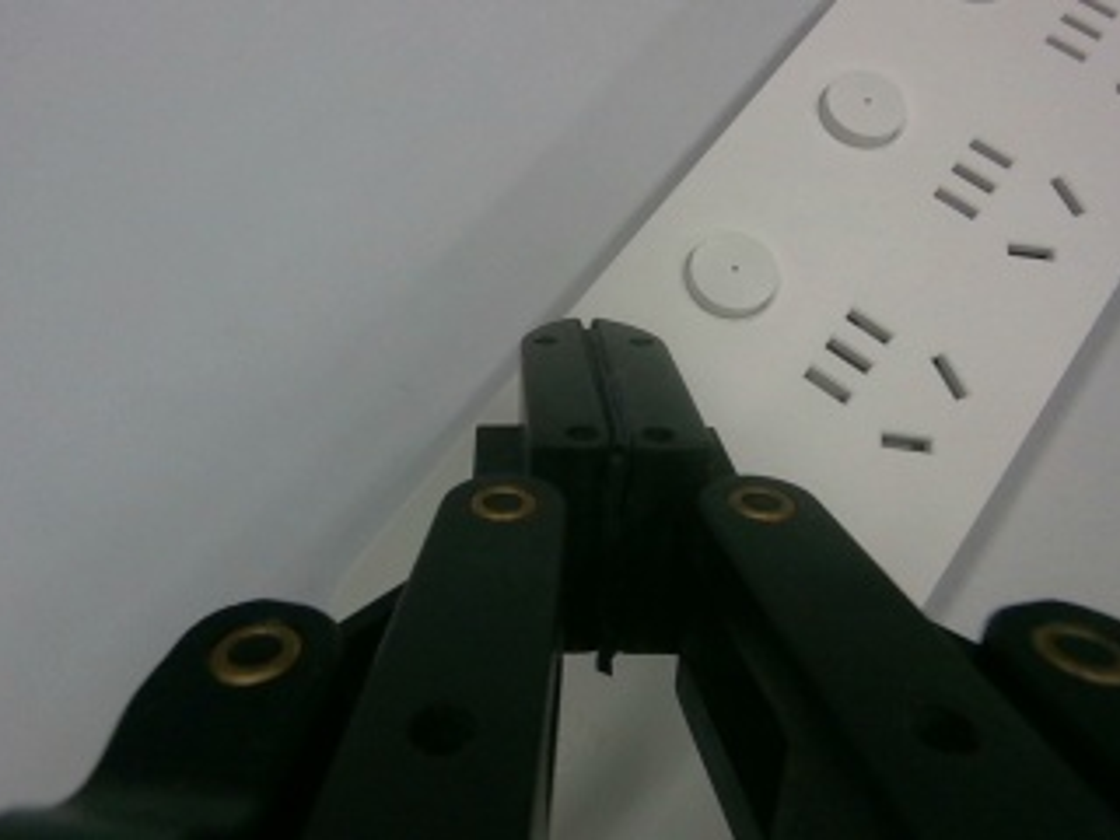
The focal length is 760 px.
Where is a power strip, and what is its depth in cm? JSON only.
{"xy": [869, 271], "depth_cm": 12.3}
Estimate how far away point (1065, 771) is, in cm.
4.8
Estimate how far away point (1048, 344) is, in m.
0.119
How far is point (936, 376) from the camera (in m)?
0.117
